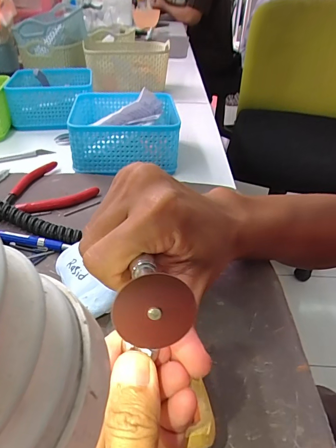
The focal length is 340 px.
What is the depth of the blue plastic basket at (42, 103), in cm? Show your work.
Edge pixels: (3, 90), (92, 90)
Real size ≈ 14.6 cm
Apparent size = 92 - 3 = 89 px
Distance from the camera = focal length · real size / apparent size = 340 · 14.6 / 89 = 55.8 cm
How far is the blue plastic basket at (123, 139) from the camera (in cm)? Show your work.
Edge pixels: (67, 127), (180, 127)
Real size ≈ 14.6 cm
Apparent size = 180 - 67 = 113 px
Distance from the camera = focal length · real size / apparent size = 340 · 14.6 / 113 = 43.9 cm
